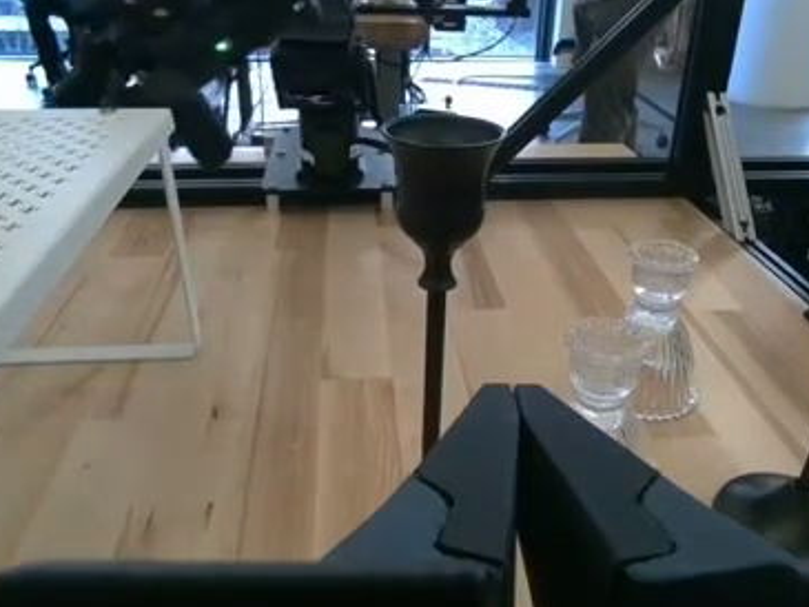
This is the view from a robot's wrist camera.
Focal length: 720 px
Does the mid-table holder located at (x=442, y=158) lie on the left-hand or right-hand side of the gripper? Confirmed: left.
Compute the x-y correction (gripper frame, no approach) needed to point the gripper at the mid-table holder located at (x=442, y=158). It's 1.3 cm to the left and 2.7 cm up in the gripper's frame.
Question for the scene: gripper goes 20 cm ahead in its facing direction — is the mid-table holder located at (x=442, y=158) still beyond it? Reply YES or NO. NO.
